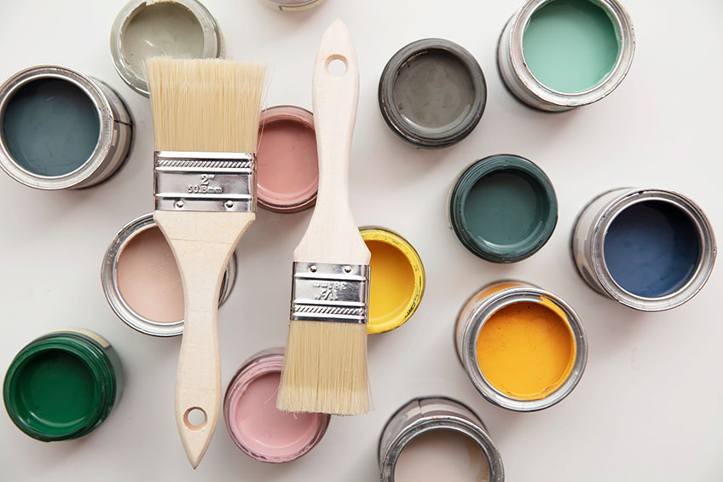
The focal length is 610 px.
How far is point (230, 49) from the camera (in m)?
0.33
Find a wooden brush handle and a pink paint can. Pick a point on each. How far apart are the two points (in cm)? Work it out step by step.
Wooden brush handle: at (199, 323), depth ~ 27.9 cm
Pink paint can: at (264, 414), depth ~ 32.4 cm
Difference across the image ~ 5.9 cm
Depth difference = 32.4 - 27.9 = 4.5 cm
Distance = sqrt(difference across the image**2 + depth difference**2) = sqrt(5.9**2 + 4.5**2) = 7.4 cm
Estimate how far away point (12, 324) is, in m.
0.34
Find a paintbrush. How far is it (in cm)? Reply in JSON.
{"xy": [201, 208], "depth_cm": 28.2}
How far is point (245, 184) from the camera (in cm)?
28.2
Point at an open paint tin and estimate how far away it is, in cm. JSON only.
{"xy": [644, 247], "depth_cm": 32.9}
